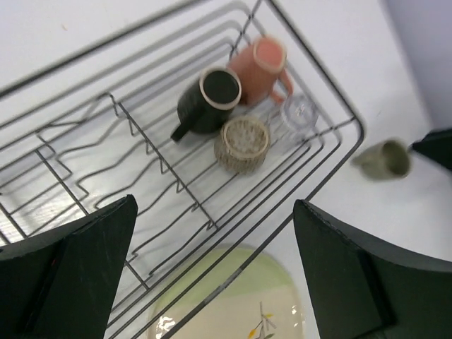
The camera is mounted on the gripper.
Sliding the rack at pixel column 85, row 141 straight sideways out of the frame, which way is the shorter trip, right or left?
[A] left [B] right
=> [A] left
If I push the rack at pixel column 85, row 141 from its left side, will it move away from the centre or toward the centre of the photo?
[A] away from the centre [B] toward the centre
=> [B] toward the centre
